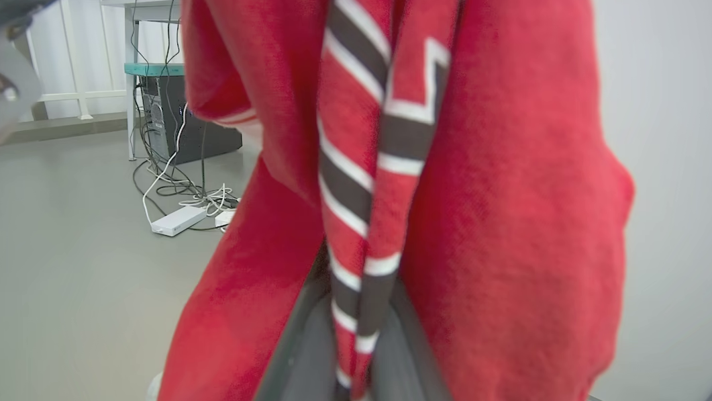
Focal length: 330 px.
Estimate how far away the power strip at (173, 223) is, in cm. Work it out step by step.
Real span ≈ 19.5 cm
Edge pixels: (155, 233), (203, 209)
Apparent span = √((203 - 155)² + (233 - 209)²) = 54 px
Depth = focal length · real span / apparent span = 330 · 19.5 / 54 = 119.2 cm
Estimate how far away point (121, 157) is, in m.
1.863
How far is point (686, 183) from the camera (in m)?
0.457
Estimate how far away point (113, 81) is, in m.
2.232
